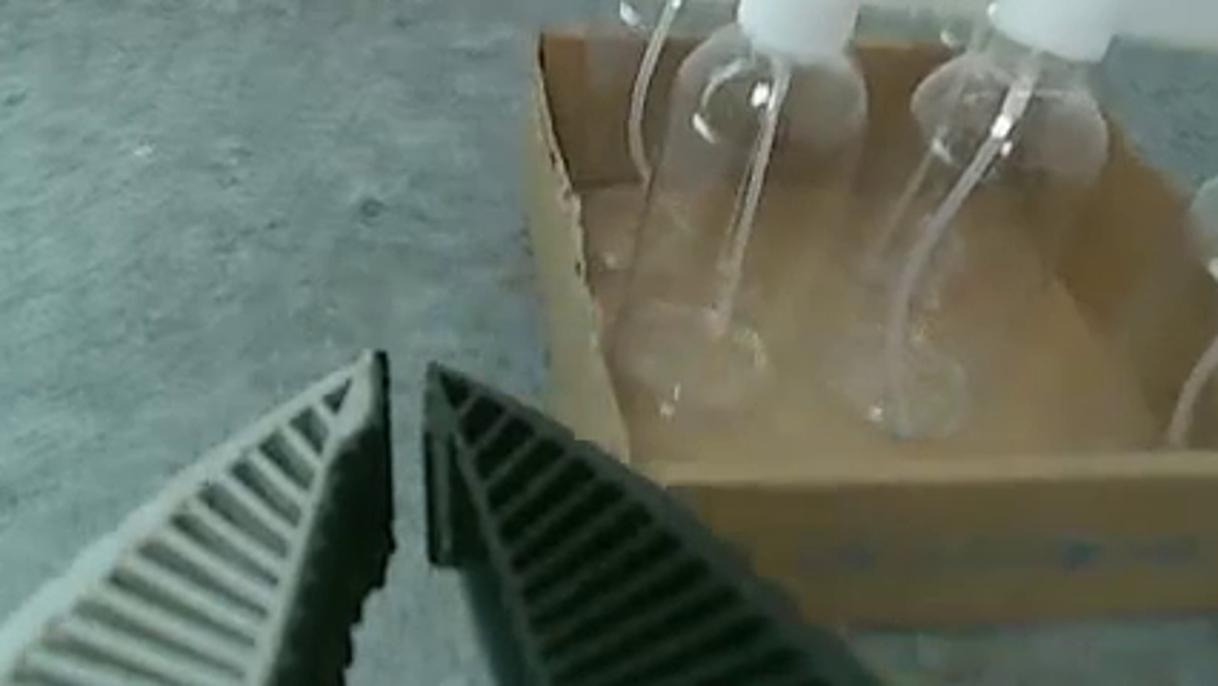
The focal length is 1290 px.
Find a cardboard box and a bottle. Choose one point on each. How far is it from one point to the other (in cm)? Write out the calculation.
Cardboard box: pixel (1053, 510), depth ≈ 24.7 cm
Bottle: pixel (964, 210), depth ≈ 28.1 cm
Offset across the image ≈ 5.6 cm
Depth offset = 28.1 − 24.7 = 3.4 cm
Total distance = √(offset across the image² + depth offset²) = √(5.6² + 3.4²) = 6.6 cm
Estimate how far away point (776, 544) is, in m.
0.25
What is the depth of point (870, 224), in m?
0.38
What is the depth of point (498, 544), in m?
0.10
